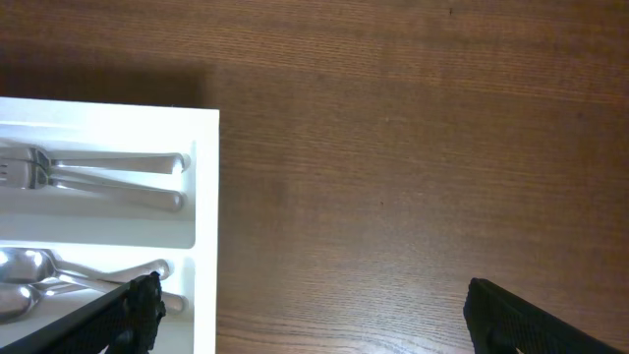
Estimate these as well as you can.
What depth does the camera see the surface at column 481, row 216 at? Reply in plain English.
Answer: It's roughly 31.0 centimetres from the lens.
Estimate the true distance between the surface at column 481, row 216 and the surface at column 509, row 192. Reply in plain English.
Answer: About 3.6 centimetres.
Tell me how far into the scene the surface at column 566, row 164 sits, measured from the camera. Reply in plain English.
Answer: Its depth is about 30.5 centimetres.
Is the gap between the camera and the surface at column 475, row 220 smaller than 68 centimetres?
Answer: Yes.
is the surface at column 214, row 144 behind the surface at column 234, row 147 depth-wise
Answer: No.
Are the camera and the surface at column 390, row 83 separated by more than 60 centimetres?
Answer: No.
